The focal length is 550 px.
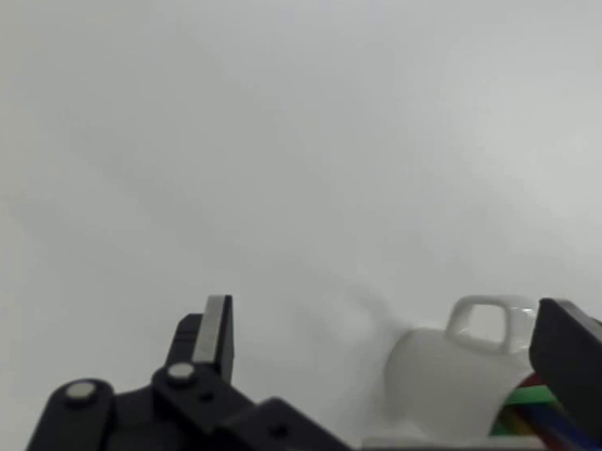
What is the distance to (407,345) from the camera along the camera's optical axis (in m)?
0.371

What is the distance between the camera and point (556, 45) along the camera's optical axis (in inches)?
16.12

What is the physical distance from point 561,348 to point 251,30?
0.780 ft

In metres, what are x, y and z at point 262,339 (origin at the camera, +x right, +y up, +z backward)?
(-0.024, -0.071, -0.338)

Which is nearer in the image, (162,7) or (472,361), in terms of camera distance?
(162,7)

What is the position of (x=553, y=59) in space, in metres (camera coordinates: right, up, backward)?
(0.180, 0.118, -0.410)

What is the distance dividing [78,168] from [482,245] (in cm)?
27.8

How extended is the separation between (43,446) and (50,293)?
0.698ft

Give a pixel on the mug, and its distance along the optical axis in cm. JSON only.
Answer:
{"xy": [440, 378], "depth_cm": 32.6}

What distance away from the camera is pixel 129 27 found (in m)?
0.285

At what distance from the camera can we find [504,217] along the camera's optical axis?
16.13 inches

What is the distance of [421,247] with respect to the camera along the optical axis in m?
0.381

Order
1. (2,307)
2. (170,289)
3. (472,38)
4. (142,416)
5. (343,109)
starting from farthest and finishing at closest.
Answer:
(472,38), (343,109), (170,289), (2,307), (142,416)

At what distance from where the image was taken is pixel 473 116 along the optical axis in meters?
0.386

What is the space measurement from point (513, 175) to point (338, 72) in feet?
0.517

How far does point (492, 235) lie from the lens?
40.7cm

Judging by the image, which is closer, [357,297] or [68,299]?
[68,299]

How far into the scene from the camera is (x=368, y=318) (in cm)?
37.0
